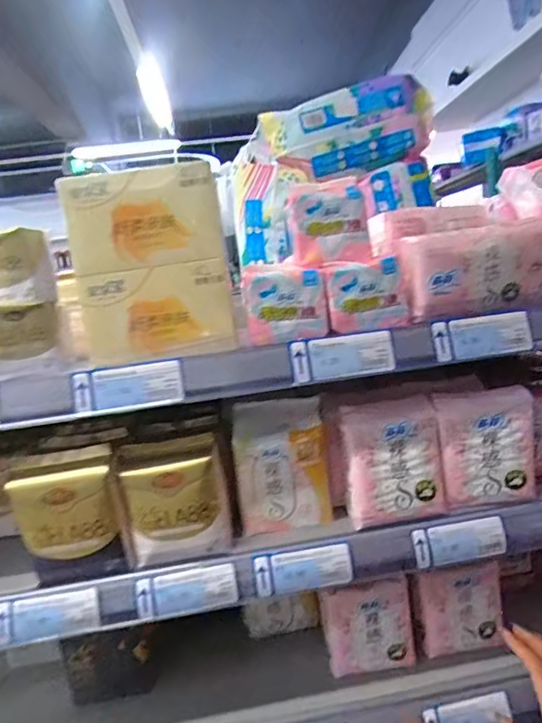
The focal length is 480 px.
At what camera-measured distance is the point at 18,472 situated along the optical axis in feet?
1.449

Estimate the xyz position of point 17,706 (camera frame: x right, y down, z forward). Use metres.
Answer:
(-0.308, 0.419, 0.579)

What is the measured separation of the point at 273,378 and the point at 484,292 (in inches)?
8.33

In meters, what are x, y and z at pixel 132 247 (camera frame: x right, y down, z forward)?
(-0.120, -0.098, 0.411)

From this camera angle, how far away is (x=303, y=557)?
0.463 m

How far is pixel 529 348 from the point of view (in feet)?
1.451

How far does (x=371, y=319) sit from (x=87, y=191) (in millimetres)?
271

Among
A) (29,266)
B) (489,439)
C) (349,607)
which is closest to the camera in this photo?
(29,266)

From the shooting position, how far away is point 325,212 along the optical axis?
1.443 ft

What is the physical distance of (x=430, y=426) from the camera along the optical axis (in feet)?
1.567

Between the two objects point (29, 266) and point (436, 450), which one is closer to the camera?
point (29, 266)

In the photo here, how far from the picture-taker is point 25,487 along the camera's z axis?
0.423 m

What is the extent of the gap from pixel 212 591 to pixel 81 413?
206 millimetres

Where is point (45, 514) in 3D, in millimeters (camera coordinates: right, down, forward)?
(-202, 137, 427)

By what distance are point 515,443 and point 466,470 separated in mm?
54

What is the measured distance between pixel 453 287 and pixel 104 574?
0.424 m

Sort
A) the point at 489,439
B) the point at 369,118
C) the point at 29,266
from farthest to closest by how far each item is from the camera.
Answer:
1. the point at 369,118
2. the point at 489,439
3. the point at 29,266

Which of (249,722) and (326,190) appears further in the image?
(249,722)

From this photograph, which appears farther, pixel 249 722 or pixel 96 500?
pixel 249 722

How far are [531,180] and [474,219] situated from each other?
0.076m

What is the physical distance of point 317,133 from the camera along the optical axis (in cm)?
79.8

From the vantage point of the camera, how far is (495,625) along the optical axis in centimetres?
56.1

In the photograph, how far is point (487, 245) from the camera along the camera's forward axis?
0.429 m
